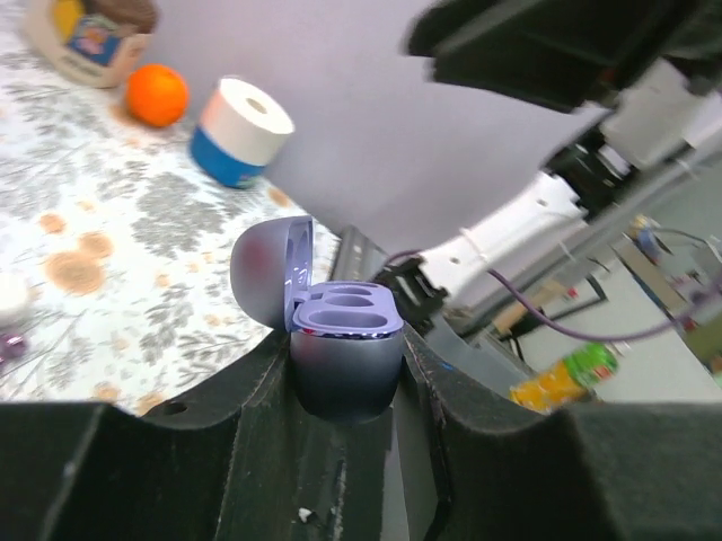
(1) What's the z-distance of the spot at (404, 315) from the camera?
Solution: 48.3 centimetres.
(2) Depth of the spot at (324, 33) from the viewer?
Solution: 63.4 centimetres.
(3) Determine whether the spot at (317, 337) is located at a distance greater than 14 centimetres from the camera. (yes/no)
Solution: No.
(4) What depth would a depth sensor at the camera report for the spot at (278, 174)?
Solution: 75.8 centimetres.
(5) From the spot at (324, 33), how far is the spot at (352, 227)?
Solution: 31.6 centimetres.
